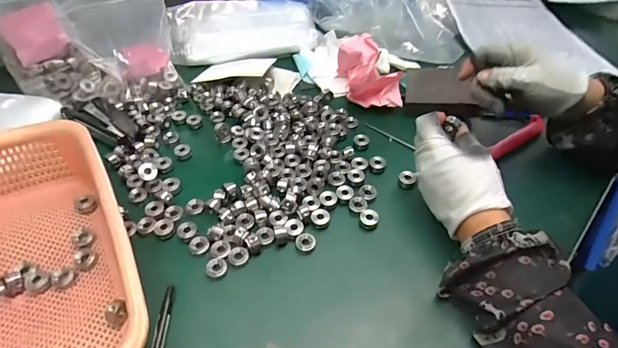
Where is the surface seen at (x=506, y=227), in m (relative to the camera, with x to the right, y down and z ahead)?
(0.162, 0.044, 0.307)

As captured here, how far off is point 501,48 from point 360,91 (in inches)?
6.93

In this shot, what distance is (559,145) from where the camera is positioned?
0.424 metres

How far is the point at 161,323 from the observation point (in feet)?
1.054

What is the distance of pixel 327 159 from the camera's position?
448mm

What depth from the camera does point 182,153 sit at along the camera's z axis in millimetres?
463

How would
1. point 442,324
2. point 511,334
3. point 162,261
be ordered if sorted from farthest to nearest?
point 162,261, point 442,324, point 511,334

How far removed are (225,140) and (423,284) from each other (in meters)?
0.286

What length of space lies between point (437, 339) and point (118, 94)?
485mm

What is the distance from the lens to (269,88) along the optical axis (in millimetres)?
540

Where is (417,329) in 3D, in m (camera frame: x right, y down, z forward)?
(0.094, 0.135, 0.326)

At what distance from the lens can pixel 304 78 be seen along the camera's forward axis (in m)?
0.569

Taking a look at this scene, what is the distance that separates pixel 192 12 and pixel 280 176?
375mm

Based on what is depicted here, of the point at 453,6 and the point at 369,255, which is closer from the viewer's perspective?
the point at 369,255

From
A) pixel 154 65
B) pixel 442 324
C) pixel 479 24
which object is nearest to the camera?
pixel 442 324

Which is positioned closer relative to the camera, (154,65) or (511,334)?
(511,334)

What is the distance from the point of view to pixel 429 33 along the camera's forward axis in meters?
0.569

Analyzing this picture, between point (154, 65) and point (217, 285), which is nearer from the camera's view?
point (217, 285)

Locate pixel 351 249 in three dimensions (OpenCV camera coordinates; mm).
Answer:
(43, 76, 379)

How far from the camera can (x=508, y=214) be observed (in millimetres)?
321

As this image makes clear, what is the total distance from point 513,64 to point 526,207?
0.224 m

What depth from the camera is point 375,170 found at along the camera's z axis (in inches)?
17.43

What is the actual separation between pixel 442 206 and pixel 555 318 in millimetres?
120
